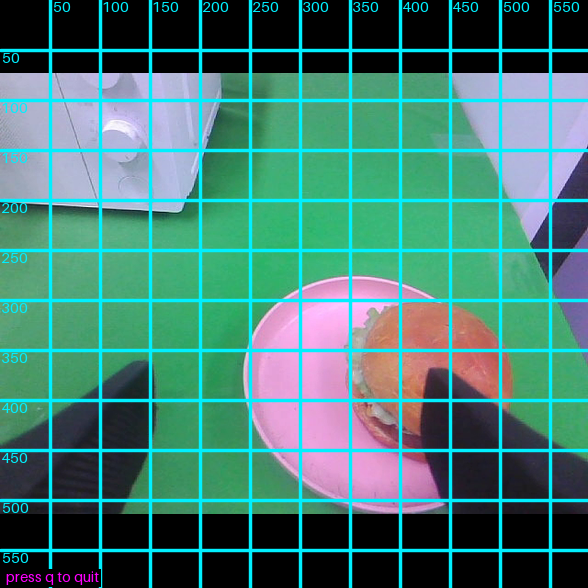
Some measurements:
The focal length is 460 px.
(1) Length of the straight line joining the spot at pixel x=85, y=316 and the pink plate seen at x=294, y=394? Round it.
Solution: 21 centimetres.
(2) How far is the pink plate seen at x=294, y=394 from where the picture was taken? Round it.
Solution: 38 centimetres.
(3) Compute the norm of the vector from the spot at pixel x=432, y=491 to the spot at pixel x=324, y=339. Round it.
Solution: 15 centimetres.
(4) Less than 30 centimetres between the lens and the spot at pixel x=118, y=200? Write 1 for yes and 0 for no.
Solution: 0
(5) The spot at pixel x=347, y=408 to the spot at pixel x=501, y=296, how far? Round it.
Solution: 21 centimetres.
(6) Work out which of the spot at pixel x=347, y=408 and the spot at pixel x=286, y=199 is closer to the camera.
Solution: The spot at pixel x=347, y=408.
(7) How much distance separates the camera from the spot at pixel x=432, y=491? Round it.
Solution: 33 centimetres.
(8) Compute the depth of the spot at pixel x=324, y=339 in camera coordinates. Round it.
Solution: 42 centimetres.
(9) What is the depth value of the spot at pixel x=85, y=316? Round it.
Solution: 43 centimetres.
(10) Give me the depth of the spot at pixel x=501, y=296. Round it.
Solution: 47 centimetres.
